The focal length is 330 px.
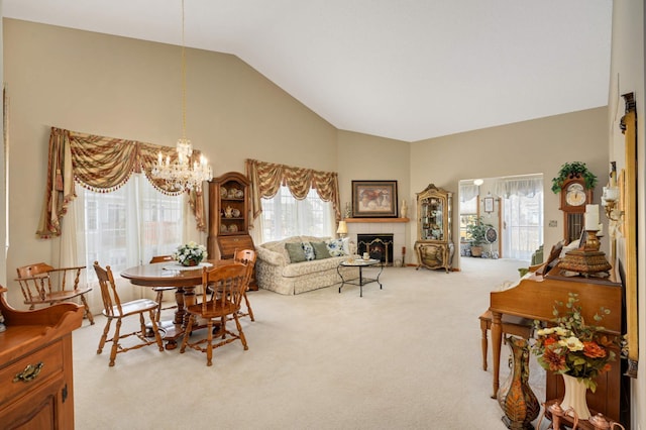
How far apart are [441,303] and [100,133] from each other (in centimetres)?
544

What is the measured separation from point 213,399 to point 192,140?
425 centimetres

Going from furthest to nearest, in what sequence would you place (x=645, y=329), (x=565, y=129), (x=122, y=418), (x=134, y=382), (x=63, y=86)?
(x=565, y=129)
(x=63, y=86)
(x=134, y=382)
(x=122, y=418)
(x=645, y=329)

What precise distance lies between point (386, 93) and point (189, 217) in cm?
411

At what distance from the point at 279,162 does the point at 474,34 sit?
4135 mm

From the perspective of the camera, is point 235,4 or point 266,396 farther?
point 235,4

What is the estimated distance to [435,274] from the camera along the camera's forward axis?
7316mm

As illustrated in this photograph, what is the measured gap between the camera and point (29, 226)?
397 centimetres

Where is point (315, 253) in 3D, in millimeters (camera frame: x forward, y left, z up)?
(6426, 148, -760)

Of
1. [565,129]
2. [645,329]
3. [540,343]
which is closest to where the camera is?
[645,329]

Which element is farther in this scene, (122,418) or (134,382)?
(134,382)

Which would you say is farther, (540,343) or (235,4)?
(235,4)

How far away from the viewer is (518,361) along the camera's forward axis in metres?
2.09

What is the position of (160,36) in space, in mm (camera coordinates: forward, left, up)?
(4984, 2457, 2702)

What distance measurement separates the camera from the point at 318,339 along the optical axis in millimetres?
3570

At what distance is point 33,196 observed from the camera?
13.1 feet

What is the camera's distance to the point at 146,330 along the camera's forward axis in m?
3.73

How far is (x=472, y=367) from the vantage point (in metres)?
2.88

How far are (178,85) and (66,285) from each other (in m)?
3.36

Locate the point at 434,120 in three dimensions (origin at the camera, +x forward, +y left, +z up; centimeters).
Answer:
(693, -235, 199)

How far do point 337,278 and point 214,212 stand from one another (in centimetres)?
259

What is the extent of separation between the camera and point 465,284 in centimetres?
630

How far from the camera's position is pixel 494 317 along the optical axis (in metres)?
2.38
